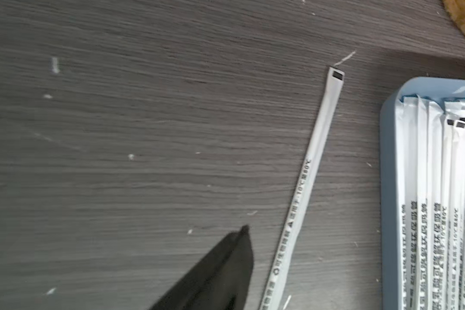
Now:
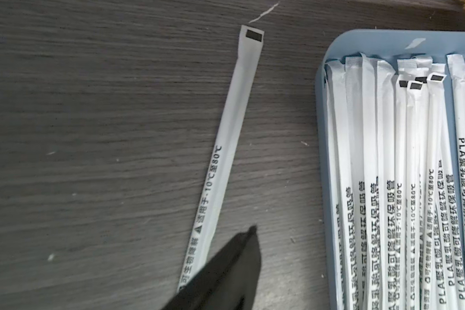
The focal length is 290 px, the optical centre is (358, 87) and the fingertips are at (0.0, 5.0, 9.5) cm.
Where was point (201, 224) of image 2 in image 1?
[292, 220]
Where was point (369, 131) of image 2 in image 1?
[421, 160]
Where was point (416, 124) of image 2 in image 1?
[459, 157]
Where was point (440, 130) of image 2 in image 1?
out of view
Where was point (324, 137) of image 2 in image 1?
[387, 161]
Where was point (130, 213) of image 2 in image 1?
[243, 205]
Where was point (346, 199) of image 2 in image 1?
[401, 214]
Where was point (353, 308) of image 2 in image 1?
out of view
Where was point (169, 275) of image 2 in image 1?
[265, 259]
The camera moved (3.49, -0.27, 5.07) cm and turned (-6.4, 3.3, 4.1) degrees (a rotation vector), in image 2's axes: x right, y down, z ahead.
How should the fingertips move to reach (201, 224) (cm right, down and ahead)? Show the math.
Same point in image 1: (292, 220)
Lens distortion: small
Corrected for the turn = (292, 220) rotated by (6.4, -3.3, -4.1) degrees = (286, 189)
Parallax in x = 286 − 201 = 85 px
Pixels from centre = 286 − 358 = -72 px
Depth = (focal length × move right − pixels from centre × move ahead) ÷ parallax = (290 × 3.49 − (-72) × 5.07) ÷ 85 = (1012.1 − (-365.04)) ÷ 85 = 1377.14 ÷ 85 = 16.2 cm
Right of the camera ≈ -8.8 cm
Down from the camera ≈ 7.2 cm
From the fingertips = (right, down, depth) − fingertips = (-8.8, 7.2, 16.2) − (0.0, 5.0, 9.5) = (-8.8, 2.2, 6.7) cm
Between the fingers? no
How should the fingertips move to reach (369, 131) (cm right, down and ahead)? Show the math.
Same point in image 1: (421, 160)
Lens distortion: small
Corrected for the turn = (421, 160) rotated by (6.4, -3.3, -4.1) degrees = (406, 122)
Parallax in x = 406 − 369 = 37 px
Pixels from centre = 406 − 358 = 48 px
Depth = (focal length × move right − pixels from centre × move ahead) ÷ parallax = (290 × 3.49 − 48 × 5.07) ÷ 37 = (1012.1 − 243.36) ÷ 37 = 768.74 ÷ 37 = 20.8 cm
Right of the camera = (x − centre x) × depth ÷ focal length = (369 − 358) × 20.8 ÷ 290 = 0.8 cm
Down from the camera = (y − centre y) × depth ÷ focal length = (131 − 87) × 20.8 ÷ 290 = 3.2 cm
From the fingertips = (right, down, depth) − fingertips = (0.8, 3.2, 20.8) − (0.0, 5.0, 9.5) = (0.8, -1.8, 11.3) cm
Between the fingers? no
